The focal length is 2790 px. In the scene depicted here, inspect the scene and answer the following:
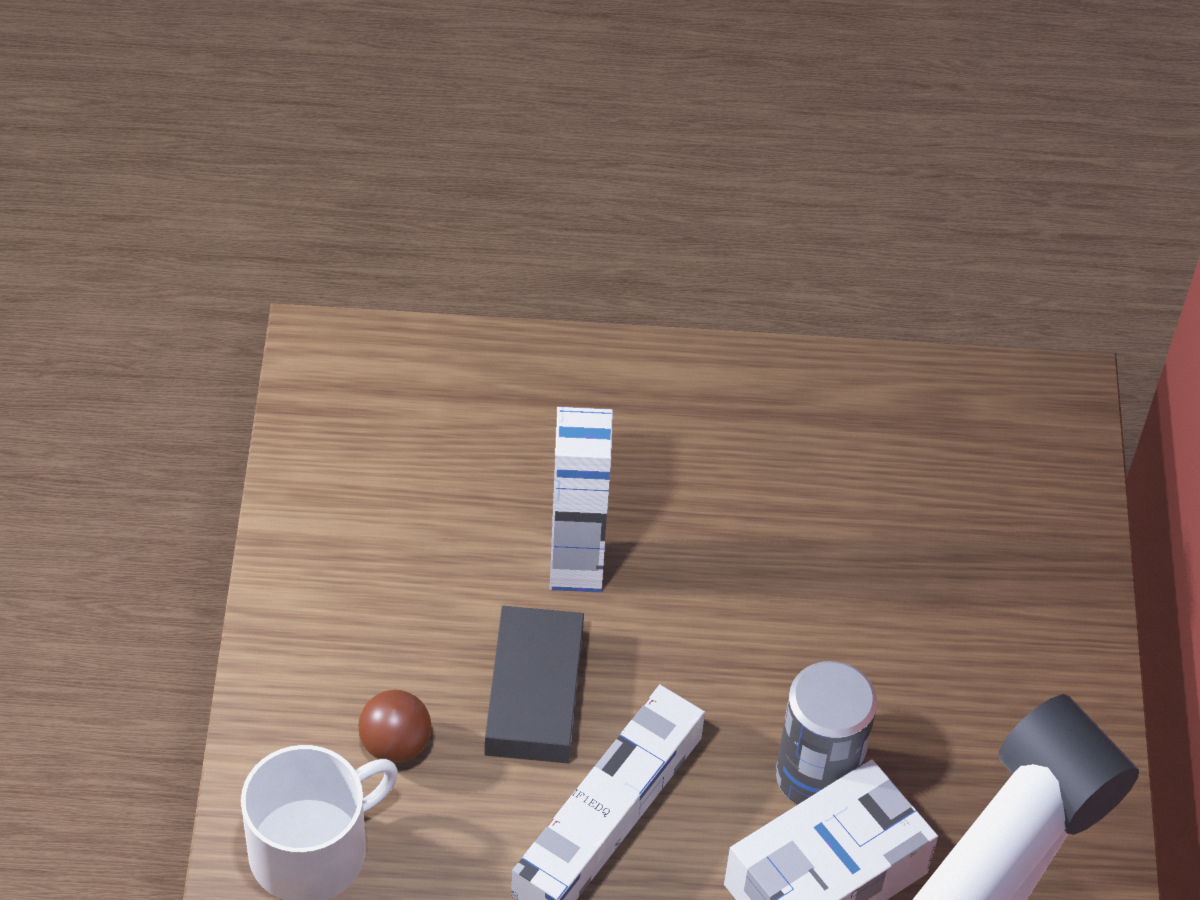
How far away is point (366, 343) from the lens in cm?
241.8

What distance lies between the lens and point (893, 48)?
12.480 ft

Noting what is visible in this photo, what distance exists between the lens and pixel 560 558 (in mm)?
2237

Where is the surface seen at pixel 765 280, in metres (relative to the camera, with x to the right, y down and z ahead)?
(0.211, -0.216, 3.553)

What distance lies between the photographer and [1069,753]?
1739 millimetres

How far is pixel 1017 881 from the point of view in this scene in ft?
5.660

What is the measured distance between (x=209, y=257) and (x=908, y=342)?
1.347 m

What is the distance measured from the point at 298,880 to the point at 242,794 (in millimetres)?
77

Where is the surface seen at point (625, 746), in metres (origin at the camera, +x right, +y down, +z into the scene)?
(0.020, 0.228, 2.142)

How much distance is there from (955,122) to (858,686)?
1772 millimetres

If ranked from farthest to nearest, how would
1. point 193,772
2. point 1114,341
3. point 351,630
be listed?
point 1114,341, point 193,772, point 351,630

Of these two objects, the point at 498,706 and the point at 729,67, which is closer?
the point at 498,706

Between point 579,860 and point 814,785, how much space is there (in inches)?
7.55

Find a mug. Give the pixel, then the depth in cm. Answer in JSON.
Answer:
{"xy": [309, 820], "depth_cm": 213.8}

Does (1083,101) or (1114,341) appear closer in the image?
(1114,341)

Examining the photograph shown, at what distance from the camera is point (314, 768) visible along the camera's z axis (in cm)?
210.8

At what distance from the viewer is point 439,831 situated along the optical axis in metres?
2.141

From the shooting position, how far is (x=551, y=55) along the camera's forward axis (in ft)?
12.373
